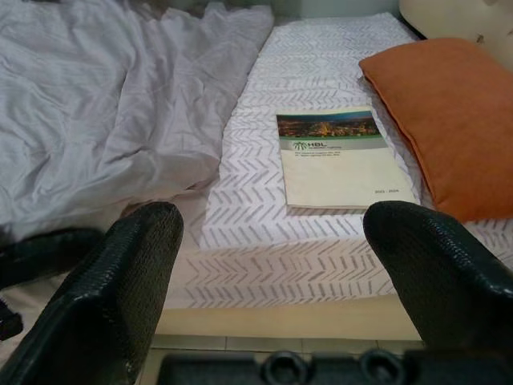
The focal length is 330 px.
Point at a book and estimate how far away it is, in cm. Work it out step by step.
Position in the image: (337, 158)
Opposite edges: (282, 164), (391, 152)
Size in the image = sqrt((391 - 282)^2 + (164 - 152)^2) = 110 px
Real size: about 19.8 cm
Depth = focal length * real size / size in the image = 330 * 19.8 / 110 = 59.4 cm
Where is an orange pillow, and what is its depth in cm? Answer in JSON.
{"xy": [446, 92], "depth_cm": 53.5}
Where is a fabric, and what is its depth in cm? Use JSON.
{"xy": [116, 120], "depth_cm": 54.7}
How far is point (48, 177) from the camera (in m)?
0.483
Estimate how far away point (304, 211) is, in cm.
50.0
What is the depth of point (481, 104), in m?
0.492
